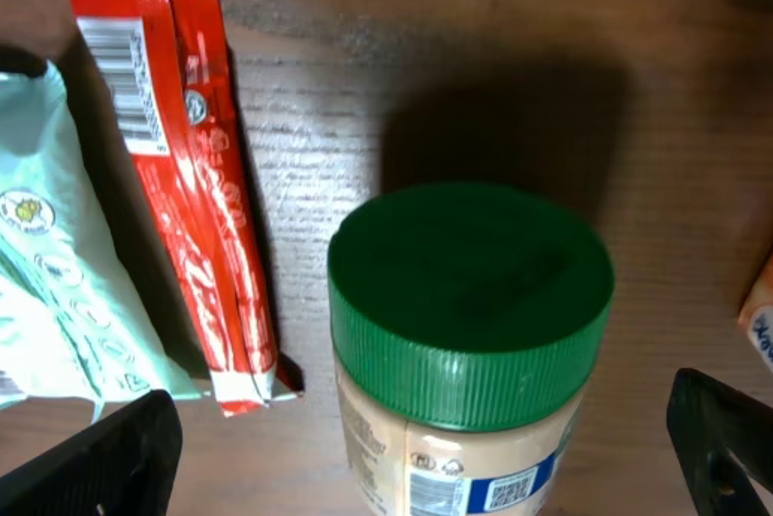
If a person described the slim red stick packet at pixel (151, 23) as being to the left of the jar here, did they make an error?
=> No.
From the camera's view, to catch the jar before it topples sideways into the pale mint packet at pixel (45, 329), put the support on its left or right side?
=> Left.
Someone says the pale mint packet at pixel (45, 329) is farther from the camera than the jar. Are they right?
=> Yes.
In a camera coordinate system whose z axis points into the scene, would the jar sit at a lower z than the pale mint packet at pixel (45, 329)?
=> Yes.
